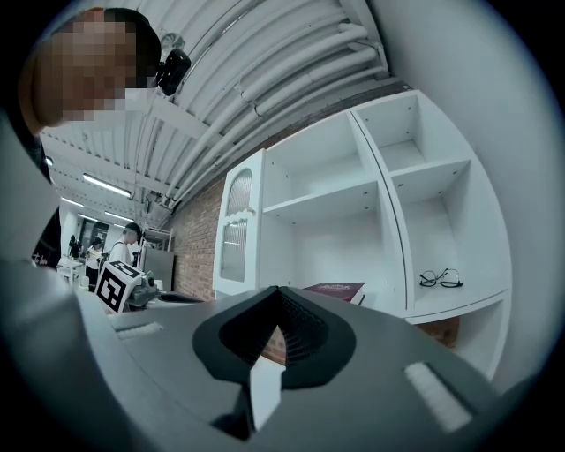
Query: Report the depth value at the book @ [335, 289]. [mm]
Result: 321 millimetres
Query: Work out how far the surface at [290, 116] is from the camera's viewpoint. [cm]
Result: 95.6 centimetres
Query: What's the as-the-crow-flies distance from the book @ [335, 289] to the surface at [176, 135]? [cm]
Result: 234.7 centimetres
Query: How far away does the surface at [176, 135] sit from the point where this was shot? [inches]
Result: 52.6 inches
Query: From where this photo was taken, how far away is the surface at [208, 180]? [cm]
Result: 179.3 centimetres
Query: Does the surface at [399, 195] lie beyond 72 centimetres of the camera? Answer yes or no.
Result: No
